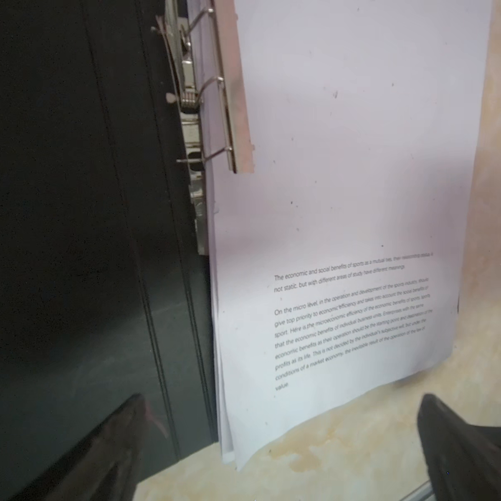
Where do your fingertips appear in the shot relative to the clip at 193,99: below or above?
below

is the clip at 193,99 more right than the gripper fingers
no

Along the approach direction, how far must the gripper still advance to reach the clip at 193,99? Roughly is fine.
8 cm

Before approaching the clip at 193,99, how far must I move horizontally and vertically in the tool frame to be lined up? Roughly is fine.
4 cm to the left, then 9 cm up

